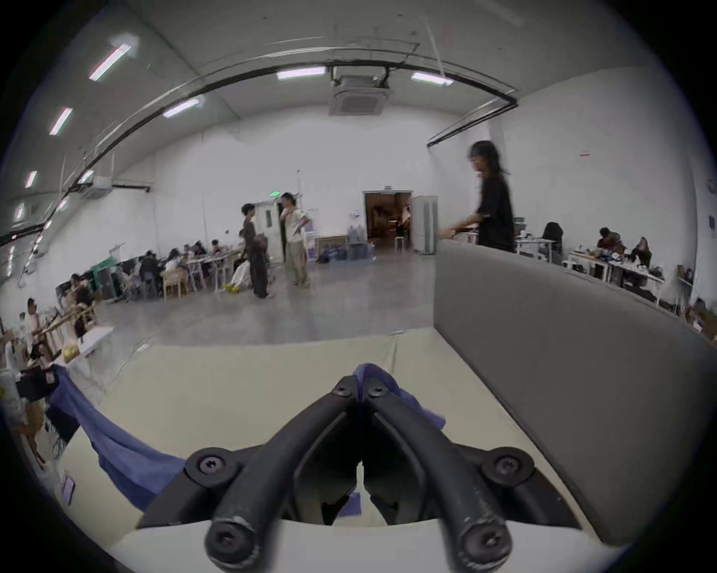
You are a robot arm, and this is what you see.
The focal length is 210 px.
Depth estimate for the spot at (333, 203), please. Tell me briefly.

The spot at (333, 203) sits about 6.33 meters away.

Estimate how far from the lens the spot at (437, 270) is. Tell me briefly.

1.07 meters, roughly.

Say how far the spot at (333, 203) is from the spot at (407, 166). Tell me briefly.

Best guess: 2.82 meters.

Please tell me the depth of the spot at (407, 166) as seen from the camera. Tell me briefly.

Depth: 6.24 meters.

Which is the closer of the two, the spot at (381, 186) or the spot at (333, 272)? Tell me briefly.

That's the spot at (333, 272).

